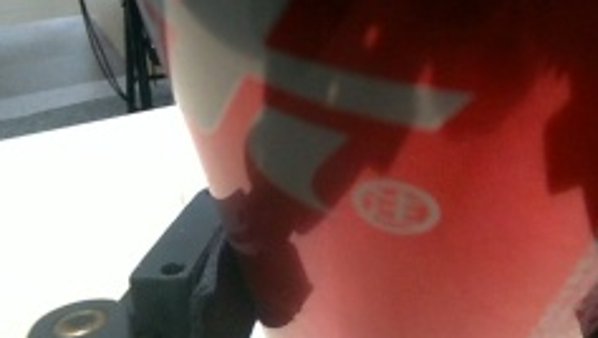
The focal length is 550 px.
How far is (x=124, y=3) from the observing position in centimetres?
104.6

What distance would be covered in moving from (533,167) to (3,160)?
1.250ft

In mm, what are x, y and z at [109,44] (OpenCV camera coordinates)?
(-472, -315, 1450)

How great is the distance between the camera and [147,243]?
1.034 ft

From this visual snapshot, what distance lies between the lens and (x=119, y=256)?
1.005 ft

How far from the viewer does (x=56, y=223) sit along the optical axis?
32.2cm

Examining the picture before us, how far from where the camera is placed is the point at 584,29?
0.031 meters

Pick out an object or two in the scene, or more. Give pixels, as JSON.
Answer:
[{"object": "can", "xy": [457, 190]}]

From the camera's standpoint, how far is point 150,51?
107.5cm

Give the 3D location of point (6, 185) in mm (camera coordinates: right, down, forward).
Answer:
(-172, 10, 344)

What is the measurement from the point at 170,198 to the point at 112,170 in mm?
45

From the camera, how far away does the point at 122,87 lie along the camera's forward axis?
4.825 feet

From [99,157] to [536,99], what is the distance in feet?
1.200

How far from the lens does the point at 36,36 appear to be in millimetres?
1792
